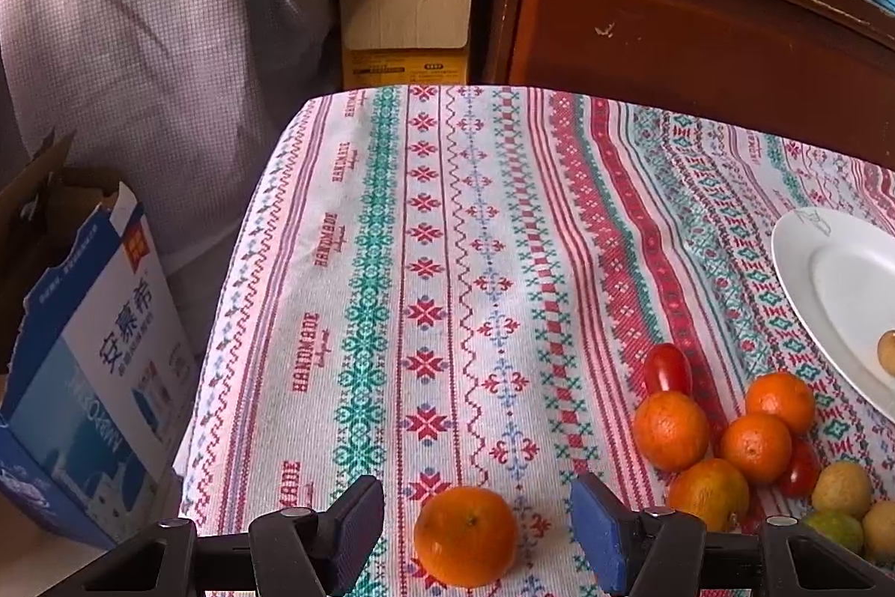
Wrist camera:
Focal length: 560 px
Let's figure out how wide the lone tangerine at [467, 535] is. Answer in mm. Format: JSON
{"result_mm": 33}
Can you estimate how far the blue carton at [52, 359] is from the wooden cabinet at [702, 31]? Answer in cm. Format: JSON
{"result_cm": 54}
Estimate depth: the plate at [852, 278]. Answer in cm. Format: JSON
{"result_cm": 31}
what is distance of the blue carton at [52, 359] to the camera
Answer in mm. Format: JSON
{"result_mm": 312}
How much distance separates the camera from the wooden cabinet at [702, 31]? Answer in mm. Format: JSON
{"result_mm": 351}
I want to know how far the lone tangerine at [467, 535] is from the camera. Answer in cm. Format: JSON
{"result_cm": 16}
